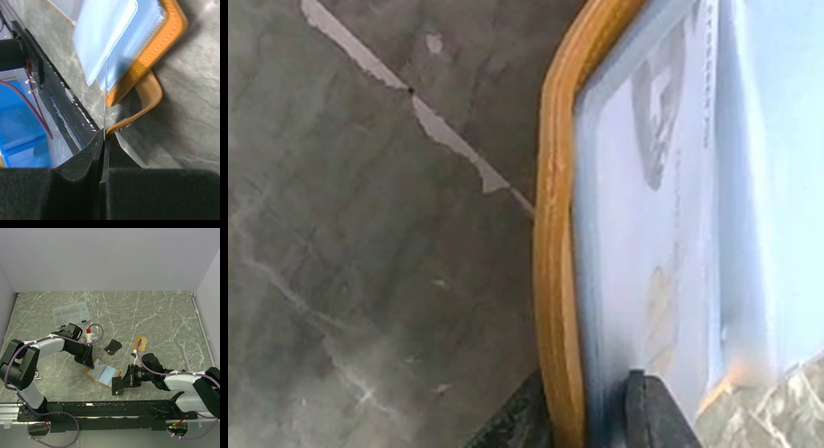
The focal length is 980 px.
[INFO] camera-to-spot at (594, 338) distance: 0.13 meters
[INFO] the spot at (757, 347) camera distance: 0.19 meters
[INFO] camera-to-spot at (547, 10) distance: 0.16 meters
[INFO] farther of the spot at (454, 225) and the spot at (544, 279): The spot at (454, 225)
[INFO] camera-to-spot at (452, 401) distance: 0.17 meters
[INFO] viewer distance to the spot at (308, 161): 0.14 meters
